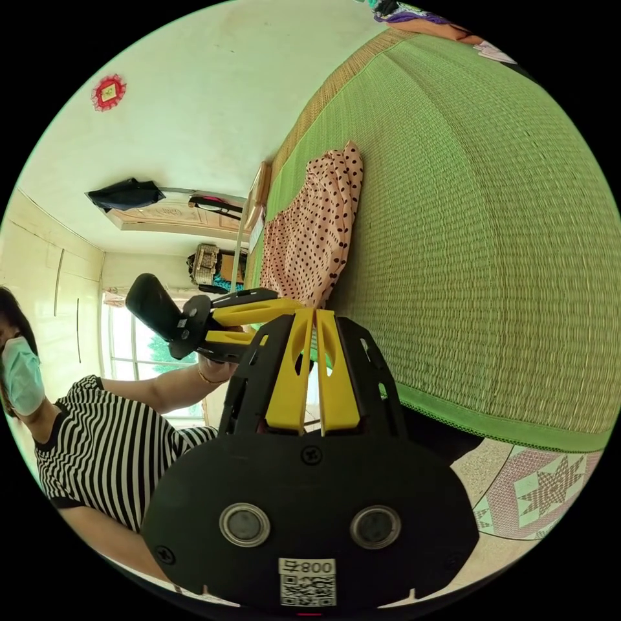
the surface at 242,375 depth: 2.9 in.
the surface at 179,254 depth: 104.6 in.
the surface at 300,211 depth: 17.3 in.
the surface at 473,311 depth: 4.4 in.
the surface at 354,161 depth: 9.1 in.
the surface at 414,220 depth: 6.7 in.
